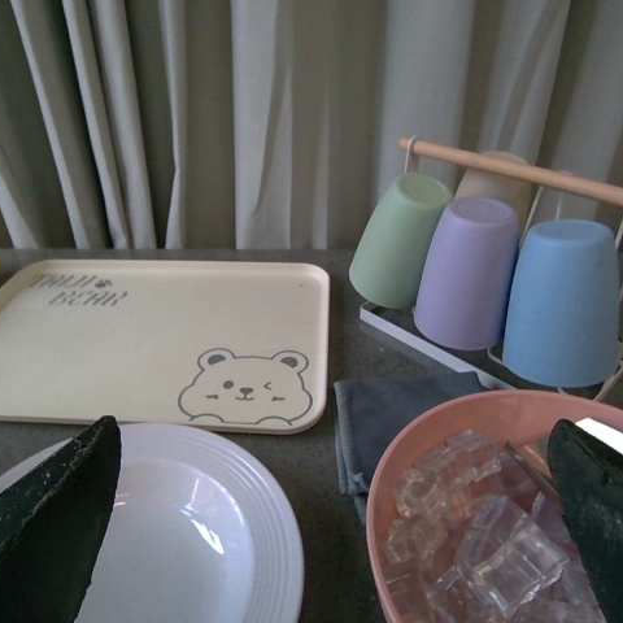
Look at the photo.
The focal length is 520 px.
distance from fingertips to the plate located at (201, 545)?
1: 124 millimetres
2: 263 millimetres
2
